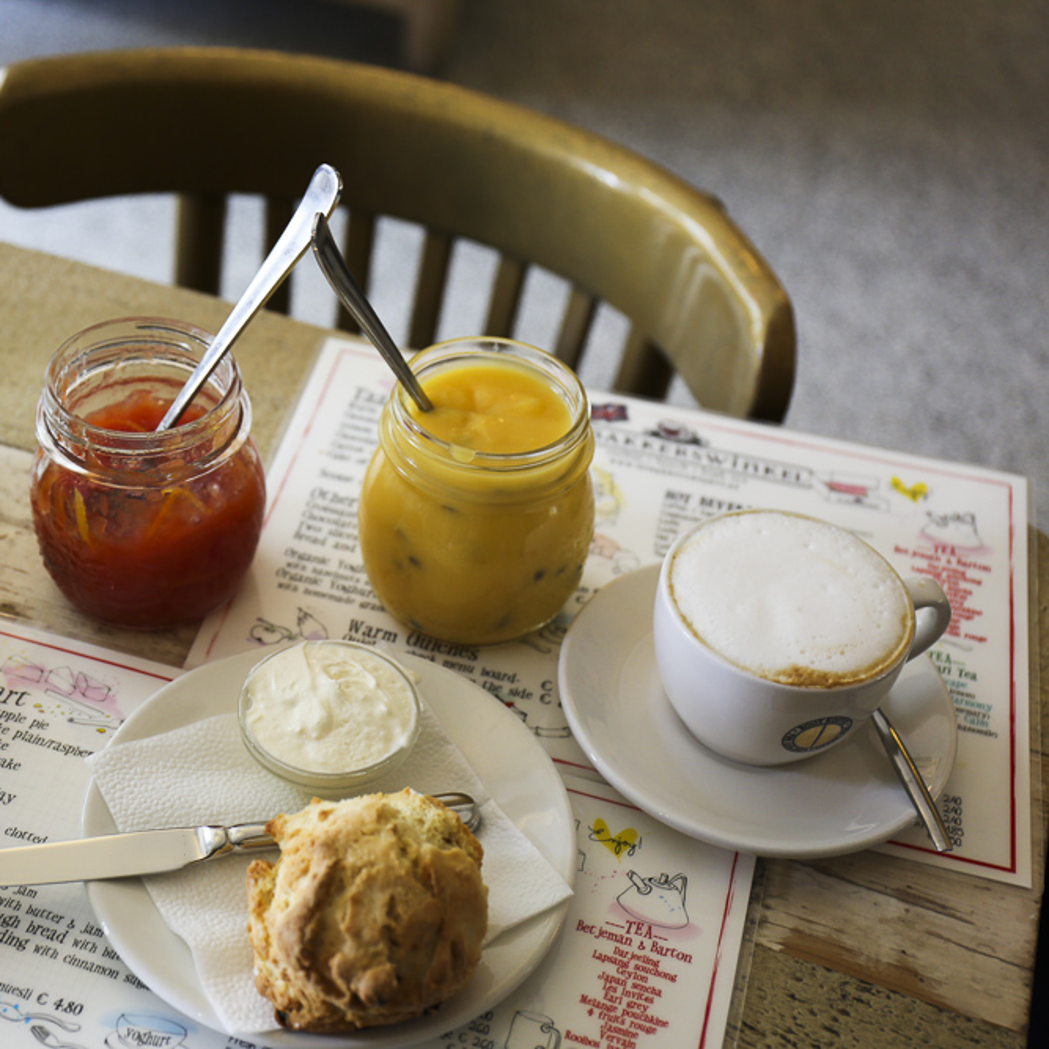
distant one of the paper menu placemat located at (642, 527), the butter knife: the paper menu placemat
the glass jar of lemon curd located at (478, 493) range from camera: 658mm
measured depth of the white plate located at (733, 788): 650mm
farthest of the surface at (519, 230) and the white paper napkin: the surface at (519, 230)
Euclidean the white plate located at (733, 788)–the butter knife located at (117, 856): 230mm
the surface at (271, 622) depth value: 721mm
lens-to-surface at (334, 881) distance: 563mm
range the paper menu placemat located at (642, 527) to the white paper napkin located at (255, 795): 238mm
